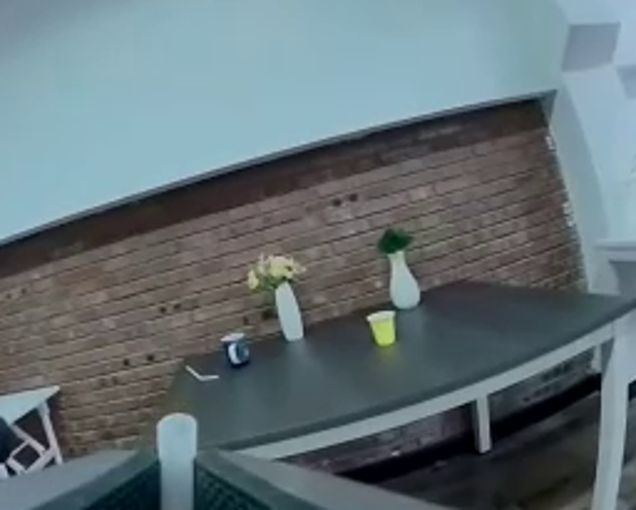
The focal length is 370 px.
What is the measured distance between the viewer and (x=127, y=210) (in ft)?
4.531

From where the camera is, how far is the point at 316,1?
144.8 cm

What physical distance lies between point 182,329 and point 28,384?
77.4 cm

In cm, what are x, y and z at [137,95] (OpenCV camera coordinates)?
(-65.7, -63.6, 127.1)

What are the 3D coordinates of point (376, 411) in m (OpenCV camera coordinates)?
(0.122, 0.293, 0.710)

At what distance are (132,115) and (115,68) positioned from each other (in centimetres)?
23.0

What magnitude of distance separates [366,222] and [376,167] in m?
0.232

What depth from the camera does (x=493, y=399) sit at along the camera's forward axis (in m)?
1.707

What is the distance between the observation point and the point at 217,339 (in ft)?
4.737

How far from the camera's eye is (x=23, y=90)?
3.788ft

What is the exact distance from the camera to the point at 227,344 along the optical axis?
3.725ft

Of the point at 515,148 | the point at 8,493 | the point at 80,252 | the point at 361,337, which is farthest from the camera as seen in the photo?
the point at 515,148

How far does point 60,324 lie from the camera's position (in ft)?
4.258

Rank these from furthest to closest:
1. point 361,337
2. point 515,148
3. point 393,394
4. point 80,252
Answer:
point 515,148, point 80,252, point 361,337, point 393,394

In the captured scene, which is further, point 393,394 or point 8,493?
point 393,394

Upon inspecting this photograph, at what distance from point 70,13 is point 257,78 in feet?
2.883

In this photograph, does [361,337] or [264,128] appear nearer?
[361,337]

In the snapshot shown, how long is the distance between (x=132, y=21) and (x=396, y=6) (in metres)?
1.111

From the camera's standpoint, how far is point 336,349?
1.135m

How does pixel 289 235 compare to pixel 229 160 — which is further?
pixel 289 235

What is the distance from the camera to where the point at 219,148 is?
1338 mm

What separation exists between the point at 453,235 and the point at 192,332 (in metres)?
1.166

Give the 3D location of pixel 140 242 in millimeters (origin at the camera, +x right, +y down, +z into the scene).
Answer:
(-705, -56, 1389)
